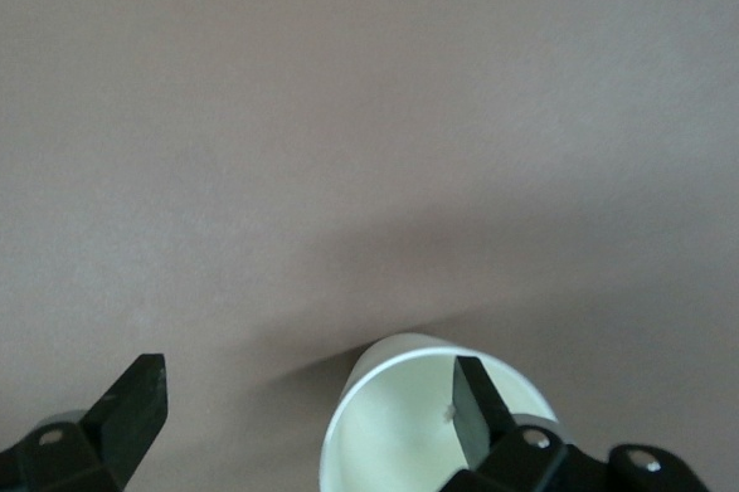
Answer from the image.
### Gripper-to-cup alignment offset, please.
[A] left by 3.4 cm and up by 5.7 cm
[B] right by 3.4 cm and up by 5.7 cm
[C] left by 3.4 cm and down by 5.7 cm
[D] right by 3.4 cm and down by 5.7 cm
D

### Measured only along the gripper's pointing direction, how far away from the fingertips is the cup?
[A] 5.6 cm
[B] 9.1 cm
A

